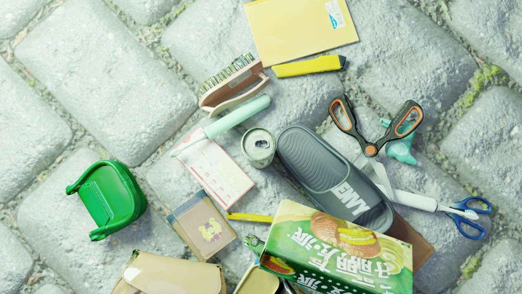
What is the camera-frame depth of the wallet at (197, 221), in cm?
70.7
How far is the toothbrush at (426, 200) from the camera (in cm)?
70.9
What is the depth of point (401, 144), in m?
0.718
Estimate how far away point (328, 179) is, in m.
0.633
